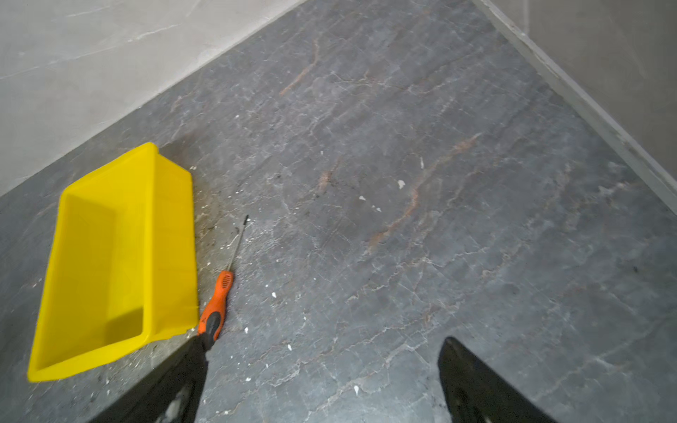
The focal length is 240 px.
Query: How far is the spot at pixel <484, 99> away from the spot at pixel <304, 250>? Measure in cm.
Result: 27.1 centimeters.
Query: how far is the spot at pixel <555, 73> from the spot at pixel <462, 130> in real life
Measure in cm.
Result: 16.5 centimeters.
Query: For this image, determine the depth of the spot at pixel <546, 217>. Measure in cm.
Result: 22.5 centimeters.
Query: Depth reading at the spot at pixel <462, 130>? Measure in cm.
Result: 27.4 centimeters.
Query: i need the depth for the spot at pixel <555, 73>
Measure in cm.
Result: 30.8 centimeters.
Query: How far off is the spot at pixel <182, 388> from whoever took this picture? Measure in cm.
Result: 7.7 centimeters.
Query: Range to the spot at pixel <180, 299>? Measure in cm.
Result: 28.9 centimeters.
